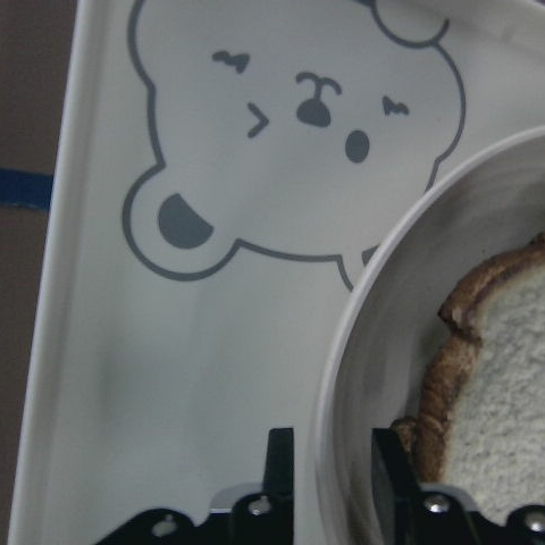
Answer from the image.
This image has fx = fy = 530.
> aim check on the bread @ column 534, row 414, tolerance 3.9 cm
No.
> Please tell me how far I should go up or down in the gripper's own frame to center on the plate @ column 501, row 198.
Up 8.1 cm.
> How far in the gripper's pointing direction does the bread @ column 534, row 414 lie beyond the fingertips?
0.6 cm.
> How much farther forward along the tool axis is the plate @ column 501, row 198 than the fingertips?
3.8 cm.
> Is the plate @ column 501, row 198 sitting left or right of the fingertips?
Right.
